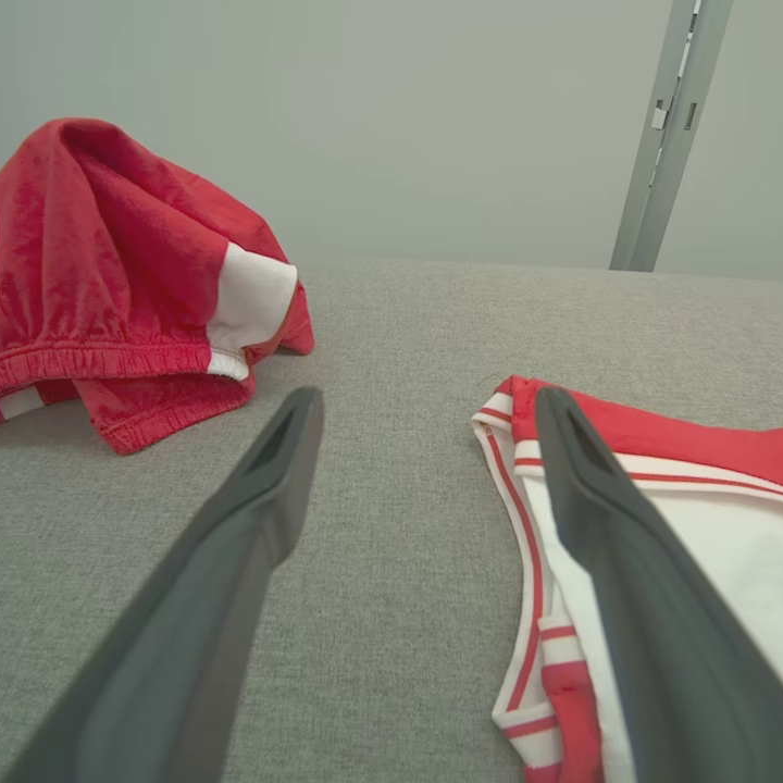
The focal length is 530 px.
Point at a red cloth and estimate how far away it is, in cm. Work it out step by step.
Pixel: (134, 295)
Opposite edges: (99, 432), (180, 168)
Apparent size = √((180 - 99)² + (432 - 168)²) = 276 px
Physical size ≈ 13.7 cm
Distance = focal length × physical size / apparent size = 530 × 13.7 / 276 = 26.3 cm
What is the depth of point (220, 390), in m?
0.297
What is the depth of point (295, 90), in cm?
70.1
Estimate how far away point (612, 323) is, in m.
0.403
